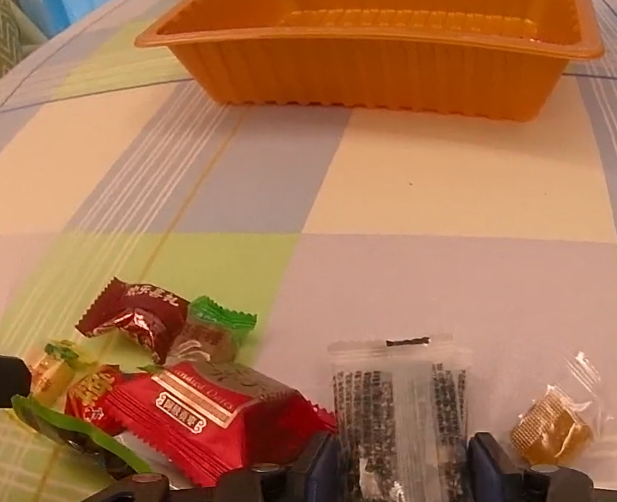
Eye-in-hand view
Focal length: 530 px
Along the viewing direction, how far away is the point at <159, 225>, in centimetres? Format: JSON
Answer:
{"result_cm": 27.6}
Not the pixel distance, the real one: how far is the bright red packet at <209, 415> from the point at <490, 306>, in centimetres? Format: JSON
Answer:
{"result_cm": 11.9}
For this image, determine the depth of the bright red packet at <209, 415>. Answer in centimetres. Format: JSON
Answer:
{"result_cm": 13.8}
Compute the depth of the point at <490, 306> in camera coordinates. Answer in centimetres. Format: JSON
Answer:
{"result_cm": 20.2}
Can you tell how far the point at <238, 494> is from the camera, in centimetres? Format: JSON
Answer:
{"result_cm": 8.4}
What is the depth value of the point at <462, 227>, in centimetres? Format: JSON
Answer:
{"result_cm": 23.7}
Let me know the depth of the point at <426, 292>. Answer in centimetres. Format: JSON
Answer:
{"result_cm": 21.3}
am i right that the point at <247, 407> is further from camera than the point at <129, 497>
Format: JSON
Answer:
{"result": true}
